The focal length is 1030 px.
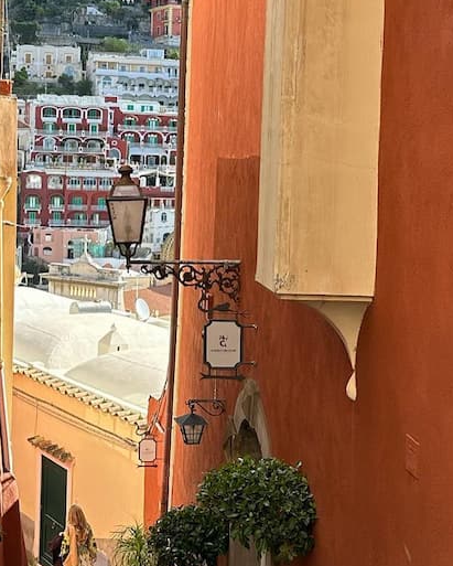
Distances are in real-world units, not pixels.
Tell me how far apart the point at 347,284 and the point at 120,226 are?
2970mm

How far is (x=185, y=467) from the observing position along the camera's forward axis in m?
10.6

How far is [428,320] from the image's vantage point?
3449 mm

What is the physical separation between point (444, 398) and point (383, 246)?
81 centimetres

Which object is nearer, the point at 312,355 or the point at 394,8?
the point at 394,8

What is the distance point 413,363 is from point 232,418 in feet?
14.1

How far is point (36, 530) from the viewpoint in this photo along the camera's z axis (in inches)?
719

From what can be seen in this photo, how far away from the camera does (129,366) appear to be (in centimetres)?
1837

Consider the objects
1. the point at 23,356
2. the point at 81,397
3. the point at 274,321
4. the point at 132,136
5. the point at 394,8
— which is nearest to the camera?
the point at 394,8

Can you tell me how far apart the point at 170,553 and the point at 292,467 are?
2.13 m

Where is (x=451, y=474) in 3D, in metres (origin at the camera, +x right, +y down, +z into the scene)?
(0.68, 0.58, 3.25)

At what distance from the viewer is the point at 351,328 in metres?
4.19

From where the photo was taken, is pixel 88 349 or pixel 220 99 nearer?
pixel 220 99

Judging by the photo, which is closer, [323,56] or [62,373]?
[323,56]

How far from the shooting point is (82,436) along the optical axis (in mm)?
17052

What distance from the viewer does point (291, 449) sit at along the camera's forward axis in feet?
18.3

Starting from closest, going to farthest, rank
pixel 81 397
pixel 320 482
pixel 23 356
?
1. pixel 320 482
2. pixel 81 397
3. pixel 23 356

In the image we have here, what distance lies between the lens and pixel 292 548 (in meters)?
5.04

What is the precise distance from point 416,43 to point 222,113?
539 centimetres

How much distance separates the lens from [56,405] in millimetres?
17658

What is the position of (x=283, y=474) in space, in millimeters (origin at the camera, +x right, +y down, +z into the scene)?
(278, 944, 5204)

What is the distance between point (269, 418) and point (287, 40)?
9.58 ft

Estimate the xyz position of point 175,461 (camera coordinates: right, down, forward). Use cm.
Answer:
(-58, 200, 1171)
